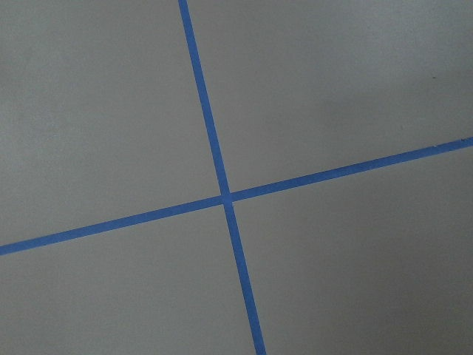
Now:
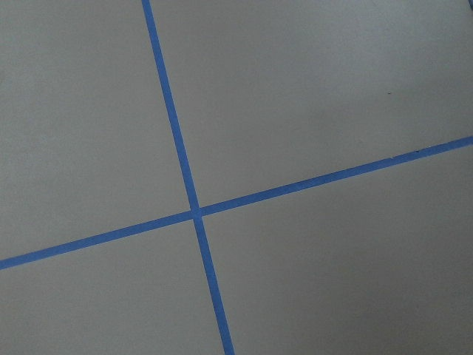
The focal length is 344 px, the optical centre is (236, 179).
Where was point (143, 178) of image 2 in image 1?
[173, 161]
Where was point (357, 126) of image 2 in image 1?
[398, 111]
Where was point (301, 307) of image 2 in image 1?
[334, 299]
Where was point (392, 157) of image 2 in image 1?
[435, 145]
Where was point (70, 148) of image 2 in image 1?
[99, 127]
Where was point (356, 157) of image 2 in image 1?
[397, 144]
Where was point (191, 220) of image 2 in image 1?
[221, 205]
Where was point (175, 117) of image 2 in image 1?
[207, 98]
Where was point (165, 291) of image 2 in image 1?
[194, 276]
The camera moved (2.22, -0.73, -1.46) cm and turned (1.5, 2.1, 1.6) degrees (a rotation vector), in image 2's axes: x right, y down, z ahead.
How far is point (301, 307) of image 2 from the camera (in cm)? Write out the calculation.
Same point in image 1: (334, 299)
Lens distortion: small
Corrected for the turn = (334, 299) rotated by (-1.5, -2.1, -1.6) degrees = (325, 305)
Parallax in x = 325 - 301 = 24 px
Pixels from centre = 325 - 236 = 89 px
Depth = (focal length * move right - pixels from centre * move ahead) / parallax = (344 * 2.22 - 89 * (-1.46)) / 24 = (763.68 - (-129.94)) / 24 = 893.62 / 24 = 37.2 cm
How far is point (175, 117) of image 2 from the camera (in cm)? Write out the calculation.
Same point in image 1: (207, 98)
Lens distortion: small
Corrected for the turn = (207, 98) rotated by (-1.5, -2.1, -1.6) degrees = (192, 108)
Parallax in x = 192 - 175 = 17 px
Pixels from centre = 192 - 236 = -44 px
Depth = (focal length * move right - pixels from centre * move ahead) / parallax = (344 * 2.22 - (-44) * (-1.46)) / 17 = (763.68 - 64.24) / 17 = 699.44 / 17 = 41.1 cm
